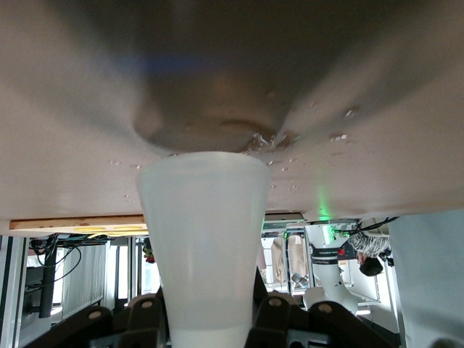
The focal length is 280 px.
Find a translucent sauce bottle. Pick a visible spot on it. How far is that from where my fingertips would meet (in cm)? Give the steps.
Where the fingertips would meet: at (215, 277), depth ≈ 16.4 cm
Translucent sauce bottle: at (205, 239), depth ≈ 12.6 cm
Forward = object depth − fingertip depth = 12.6 − 16.4 = -3.8 cm
Right of the fingertips ≈ -0.2 cm
Down from the fingertips ≈ -3.1 cm
Straight-line distance = √(forward² + right² + down²) = √((-3.8)² + (-0.2)² + (-3.1)²) = 4.9 cm
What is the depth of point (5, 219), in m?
0.485
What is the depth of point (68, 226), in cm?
50.6
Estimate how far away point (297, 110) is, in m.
0.120
